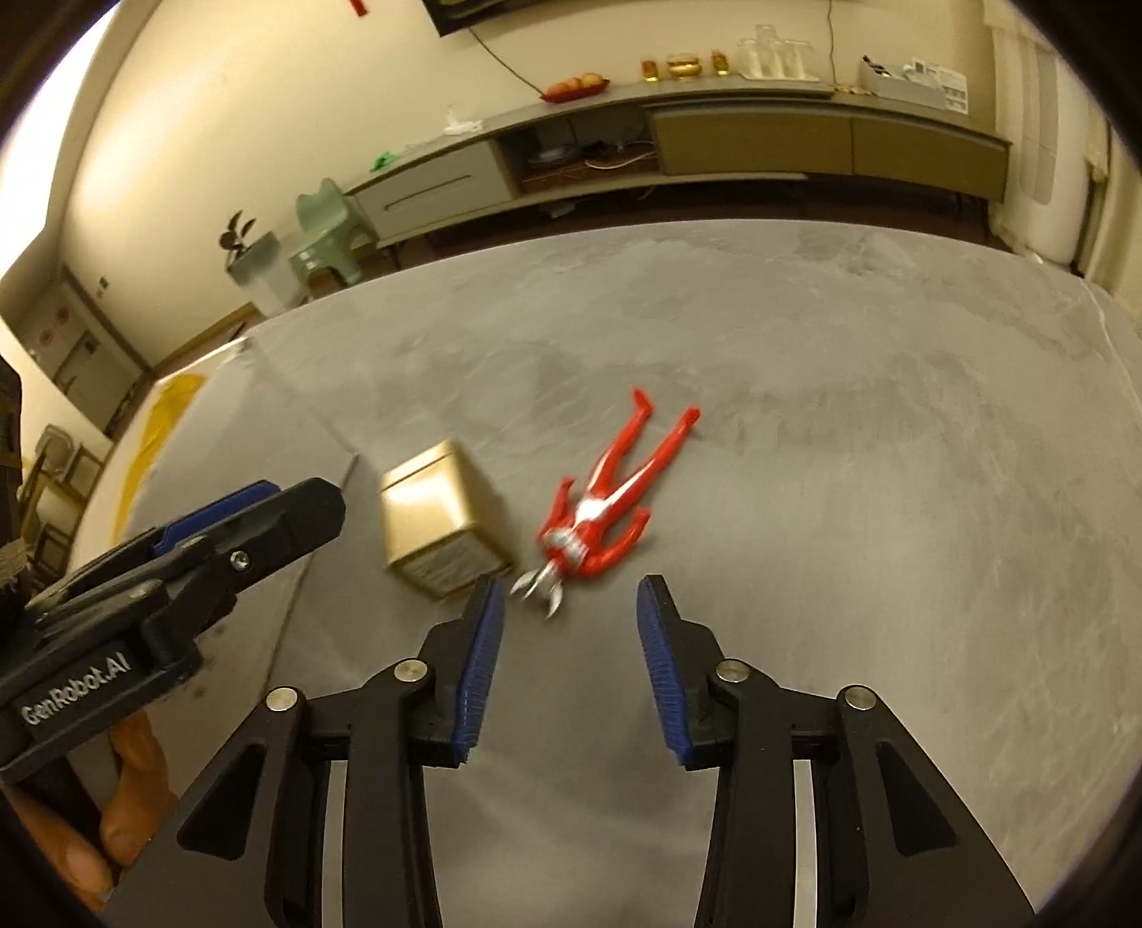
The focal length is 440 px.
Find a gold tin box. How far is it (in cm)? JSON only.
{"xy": [437, 527], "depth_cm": 17.3}
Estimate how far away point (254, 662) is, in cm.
19.9
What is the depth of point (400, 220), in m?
1.376
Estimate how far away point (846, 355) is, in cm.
21.1
